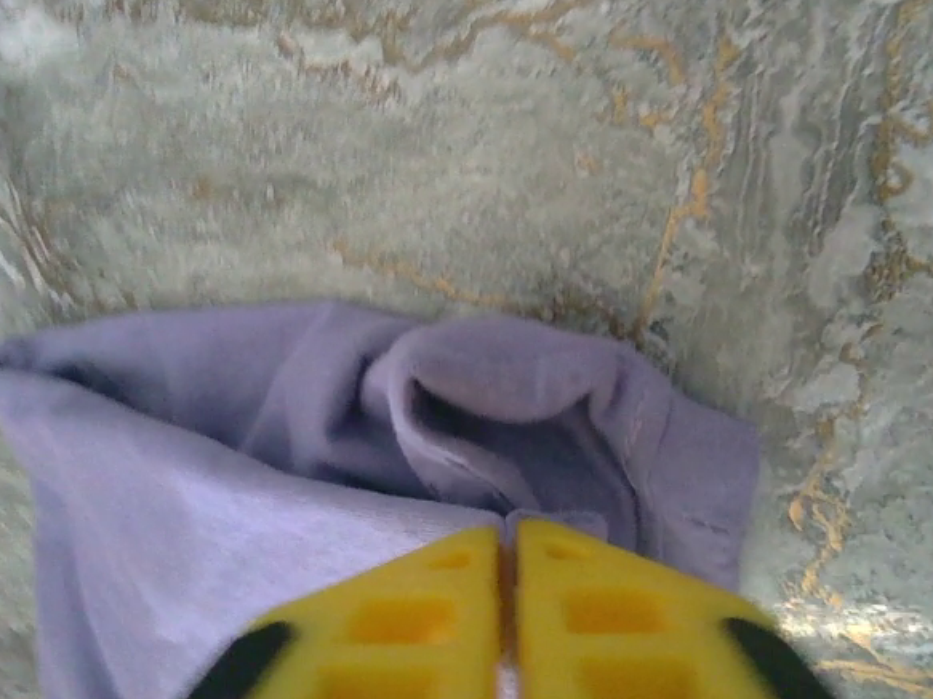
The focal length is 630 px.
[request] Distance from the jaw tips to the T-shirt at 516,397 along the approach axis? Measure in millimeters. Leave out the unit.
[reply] 34
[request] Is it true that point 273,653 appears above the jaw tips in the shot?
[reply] no
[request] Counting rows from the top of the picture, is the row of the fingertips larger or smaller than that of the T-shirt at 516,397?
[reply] larger
